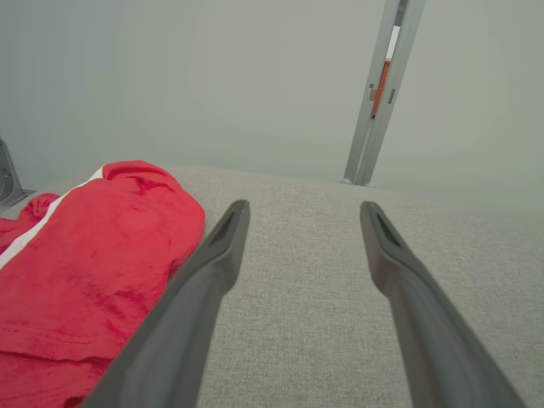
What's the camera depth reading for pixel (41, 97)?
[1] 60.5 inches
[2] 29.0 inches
[2]
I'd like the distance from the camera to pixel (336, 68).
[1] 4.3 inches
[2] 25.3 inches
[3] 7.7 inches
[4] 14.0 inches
[2]
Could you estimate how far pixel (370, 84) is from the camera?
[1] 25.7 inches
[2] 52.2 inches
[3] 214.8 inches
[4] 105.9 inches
[1]
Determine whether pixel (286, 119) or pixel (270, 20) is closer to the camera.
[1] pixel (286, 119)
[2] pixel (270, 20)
[2]
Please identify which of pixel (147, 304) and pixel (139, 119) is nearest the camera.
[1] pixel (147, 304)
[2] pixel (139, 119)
[1]
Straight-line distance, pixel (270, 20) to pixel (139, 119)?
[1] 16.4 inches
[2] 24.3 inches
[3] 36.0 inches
[1]
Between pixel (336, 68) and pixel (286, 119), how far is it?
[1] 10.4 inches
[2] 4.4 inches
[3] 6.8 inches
[3]
